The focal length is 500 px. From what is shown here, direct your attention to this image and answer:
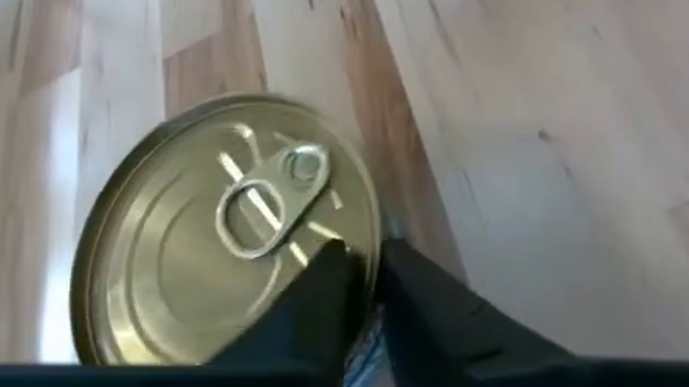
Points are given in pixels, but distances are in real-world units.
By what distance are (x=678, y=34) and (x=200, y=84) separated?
138mm

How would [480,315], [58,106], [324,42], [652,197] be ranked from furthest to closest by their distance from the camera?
1. [58,106]
2. [324,42]
3. [652,197]
4. [480,315]

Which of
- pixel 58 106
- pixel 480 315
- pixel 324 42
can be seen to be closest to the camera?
pixel 480 315

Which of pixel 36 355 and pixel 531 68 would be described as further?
pixel 36 355

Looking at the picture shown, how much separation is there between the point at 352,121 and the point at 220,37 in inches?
2.50

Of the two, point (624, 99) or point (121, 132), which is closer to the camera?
point (624, 99)

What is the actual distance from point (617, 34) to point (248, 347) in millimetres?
119

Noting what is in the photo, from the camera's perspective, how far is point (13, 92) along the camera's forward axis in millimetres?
205

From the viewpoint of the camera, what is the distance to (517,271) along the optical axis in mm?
117

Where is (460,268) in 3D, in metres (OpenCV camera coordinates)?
(0.028, 0.018, 0.122)

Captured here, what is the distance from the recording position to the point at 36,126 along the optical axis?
19.2 cm

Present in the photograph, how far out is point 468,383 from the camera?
5.9cm

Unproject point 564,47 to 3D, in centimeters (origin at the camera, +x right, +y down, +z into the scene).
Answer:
(5.6, -3.8, 13.0)

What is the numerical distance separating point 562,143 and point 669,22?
0.039m

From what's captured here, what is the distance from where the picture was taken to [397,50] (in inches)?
5.77

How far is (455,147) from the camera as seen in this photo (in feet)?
0.431

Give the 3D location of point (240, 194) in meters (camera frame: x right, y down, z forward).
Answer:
(-0.025, 0.000, 0.122)

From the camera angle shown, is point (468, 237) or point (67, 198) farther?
point (67, 198)

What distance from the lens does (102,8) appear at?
20.1 centimetres

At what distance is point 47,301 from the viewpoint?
162 millimetres

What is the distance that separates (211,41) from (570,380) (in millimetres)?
164

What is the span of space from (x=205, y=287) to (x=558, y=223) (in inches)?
3.26

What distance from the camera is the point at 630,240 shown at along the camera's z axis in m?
0.112
